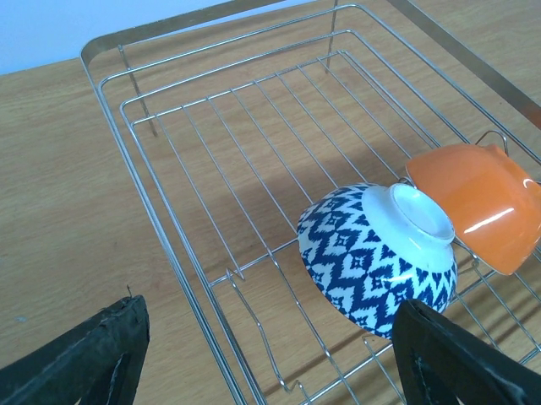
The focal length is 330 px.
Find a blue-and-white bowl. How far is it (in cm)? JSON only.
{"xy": [372, 253], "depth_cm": 18.6}
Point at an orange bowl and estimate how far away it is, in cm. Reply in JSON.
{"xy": [483, 207], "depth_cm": 22.7}
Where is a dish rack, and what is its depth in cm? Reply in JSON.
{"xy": [118, 93], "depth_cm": 39.9}
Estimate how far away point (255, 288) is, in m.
0.295
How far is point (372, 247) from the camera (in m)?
0.188
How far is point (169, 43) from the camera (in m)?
0.447
